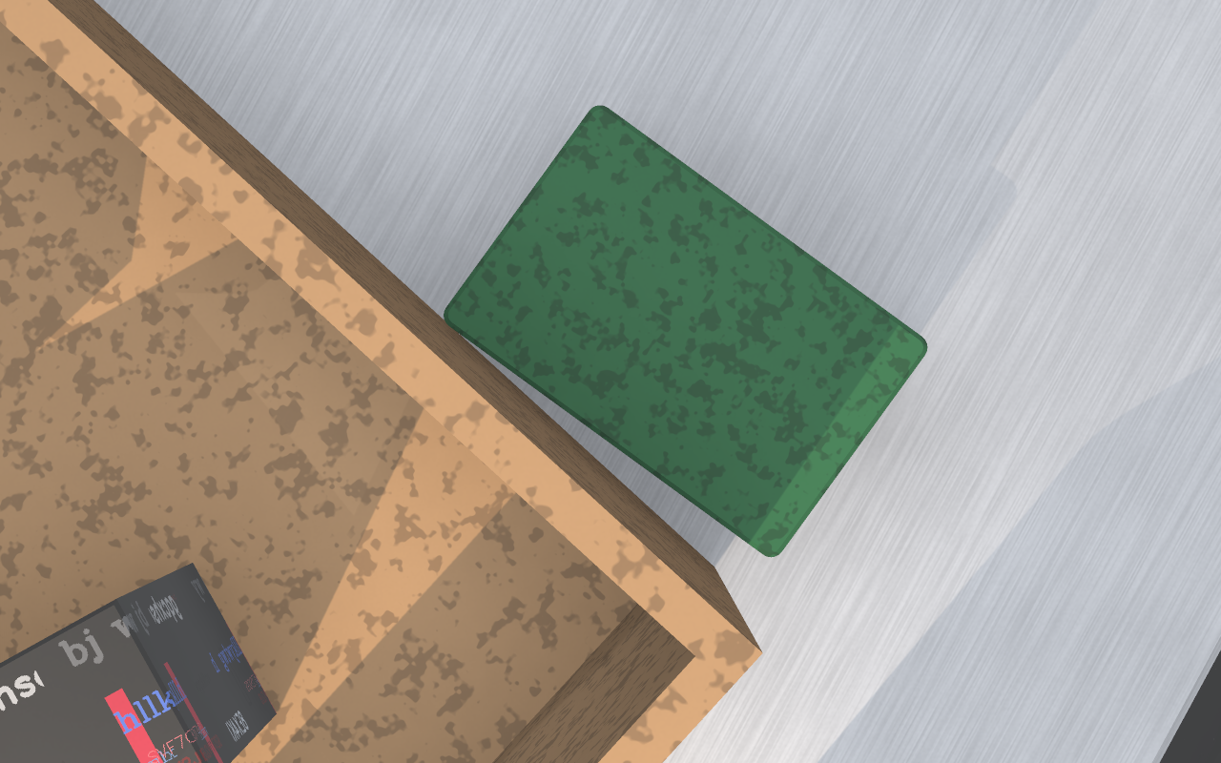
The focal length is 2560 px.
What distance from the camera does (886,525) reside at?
564 millimetres

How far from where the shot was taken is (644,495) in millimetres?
564

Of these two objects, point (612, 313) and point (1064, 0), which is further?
point (1064, 0)

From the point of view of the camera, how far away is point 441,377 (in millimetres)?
393

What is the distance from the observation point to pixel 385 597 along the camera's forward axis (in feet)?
1.84

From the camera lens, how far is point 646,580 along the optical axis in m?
0.39

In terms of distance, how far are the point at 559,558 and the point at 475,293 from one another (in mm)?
69

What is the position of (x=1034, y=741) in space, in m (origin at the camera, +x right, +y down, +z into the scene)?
(0.093, 0.079, 0.564)

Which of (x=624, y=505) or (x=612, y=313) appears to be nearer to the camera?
(x=624, y=505)

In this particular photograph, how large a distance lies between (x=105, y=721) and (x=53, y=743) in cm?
1.0

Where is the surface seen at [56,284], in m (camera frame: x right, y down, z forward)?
(-0.121, -0.021, 0.560)

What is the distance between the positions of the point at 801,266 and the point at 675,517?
2.77 inches

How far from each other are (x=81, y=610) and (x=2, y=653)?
0.02m

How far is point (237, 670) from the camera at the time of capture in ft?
1.78

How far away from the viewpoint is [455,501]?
0.56 meters

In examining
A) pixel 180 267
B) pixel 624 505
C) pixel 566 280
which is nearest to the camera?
pixel 624 505

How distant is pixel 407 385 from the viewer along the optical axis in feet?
1.29
